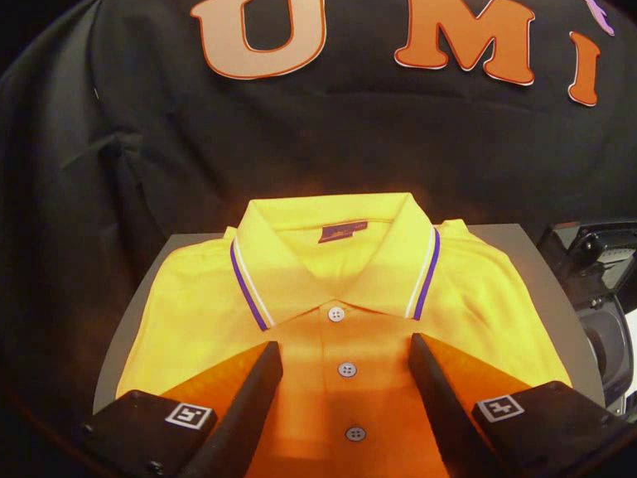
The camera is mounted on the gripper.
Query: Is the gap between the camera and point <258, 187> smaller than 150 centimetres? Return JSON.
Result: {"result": true}
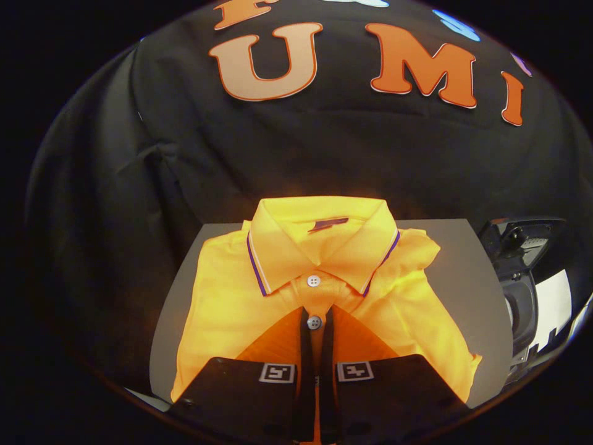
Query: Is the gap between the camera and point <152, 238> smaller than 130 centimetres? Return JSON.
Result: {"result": true}
